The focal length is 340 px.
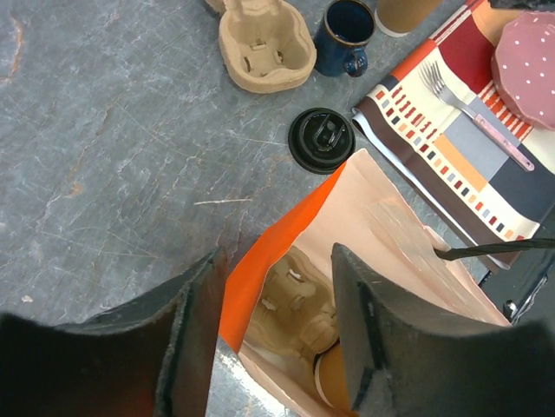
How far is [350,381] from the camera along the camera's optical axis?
4.16 inches

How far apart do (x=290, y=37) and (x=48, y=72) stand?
29.3 centimetres

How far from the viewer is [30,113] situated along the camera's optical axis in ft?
1.282

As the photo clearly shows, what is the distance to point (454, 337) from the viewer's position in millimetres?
43

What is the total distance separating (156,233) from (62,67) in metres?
0.232

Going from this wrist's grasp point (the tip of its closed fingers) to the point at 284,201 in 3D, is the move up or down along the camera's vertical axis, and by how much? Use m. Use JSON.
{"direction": "up", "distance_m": 0.029}

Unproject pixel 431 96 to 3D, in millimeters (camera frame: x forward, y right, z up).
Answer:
(489, 215, 163)

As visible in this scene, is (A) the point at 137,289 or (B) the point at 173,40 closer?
(A) the point at 137,289

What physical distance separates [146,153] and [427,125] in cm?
37.9

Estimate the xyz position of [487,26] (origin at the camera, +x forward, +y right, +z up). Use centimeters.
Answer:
(52.8, 32.2, 28.7)

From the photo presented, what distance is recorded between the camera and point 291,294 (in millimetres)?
400

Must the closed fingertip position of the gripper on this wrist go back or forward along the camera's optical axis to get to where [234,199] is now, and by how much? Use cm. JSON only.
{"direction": "forward", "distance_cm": 26.7}

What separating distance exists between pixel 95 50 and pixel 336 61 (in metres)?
0.299

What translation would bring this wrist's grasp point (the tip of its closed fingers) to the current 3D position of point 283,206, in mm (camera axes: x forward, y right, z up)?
(276, 3, 23)

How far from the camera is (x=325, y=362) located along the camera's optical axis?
1.147 ft

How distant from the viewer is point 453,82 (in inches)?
19.67

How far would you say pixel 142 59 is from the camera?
425mm

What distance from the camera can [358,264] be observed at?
0.120 metres

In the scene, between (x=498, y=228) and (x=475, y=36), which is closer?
(x=498, y=228)

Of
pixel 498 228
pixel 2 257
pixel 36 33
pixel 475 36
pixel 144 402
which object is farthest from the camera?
pixel 475 36

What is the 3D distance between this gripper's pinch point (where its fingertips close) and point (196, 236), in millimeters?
270

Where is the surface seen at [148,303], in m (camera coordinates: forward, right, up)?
(0.085, -0.033, -0.023)

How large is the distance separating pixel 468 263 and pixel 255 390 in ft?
1.051

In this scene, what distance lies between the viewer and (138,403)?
62mm

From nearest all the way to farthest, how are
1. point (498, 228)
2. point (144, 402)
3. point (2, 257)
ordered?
point (144, 402) < point (2, 257) < point (498, 228)

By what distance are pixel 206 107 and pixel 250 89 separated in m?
0.067
